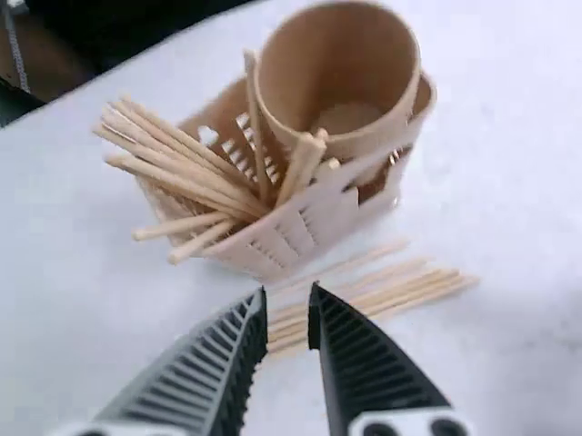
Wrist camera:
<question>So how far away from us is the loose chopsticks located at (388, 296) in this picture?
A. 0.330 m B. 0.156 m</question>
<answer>A</answer>
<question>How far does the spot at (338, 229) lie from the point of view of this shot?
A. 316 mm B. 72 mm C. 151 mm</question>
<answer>A</answer>
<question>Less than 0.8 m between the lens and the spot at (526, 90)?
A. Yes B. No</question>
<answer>A</answer>
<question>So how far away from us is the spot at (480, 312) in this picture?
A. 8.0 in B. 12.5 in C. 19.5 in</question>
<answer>B</answer>
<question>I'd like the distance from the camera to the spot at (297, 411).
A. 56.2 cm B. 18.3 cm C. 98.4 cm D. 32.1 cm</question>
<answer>D</answer>
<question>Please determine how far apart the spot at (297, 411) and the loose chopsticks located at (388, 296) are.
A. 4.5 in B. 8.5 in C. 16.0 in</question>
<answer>A</answer>
